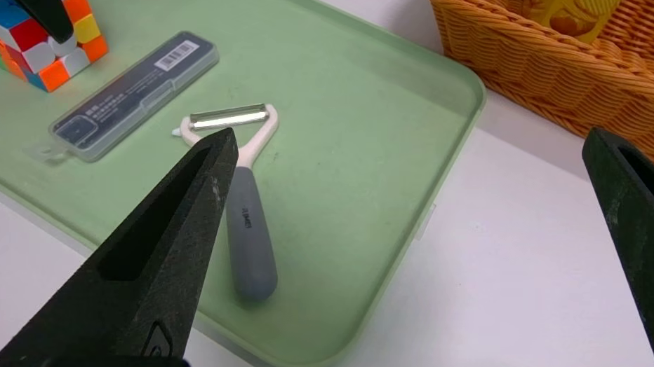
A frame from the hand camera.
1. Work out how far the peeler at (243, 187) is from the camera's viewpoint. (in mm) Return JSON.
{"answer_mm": 278}
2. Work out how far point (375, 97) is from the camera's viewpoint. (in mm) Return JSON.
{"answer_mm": 351}
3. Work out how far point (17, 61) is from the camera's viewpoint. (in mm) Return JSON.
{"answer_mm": 321}
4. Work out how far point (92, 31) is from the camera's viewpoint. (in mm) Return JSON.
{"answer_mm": 337}
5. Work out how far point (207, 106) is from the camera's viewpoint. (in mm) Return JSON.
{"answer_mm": 337}
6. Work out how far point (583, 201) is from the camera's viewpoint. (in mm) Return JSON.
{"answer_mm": 309}
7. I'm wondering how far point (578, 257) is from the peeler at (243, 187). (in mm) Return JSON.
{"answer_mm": 218}
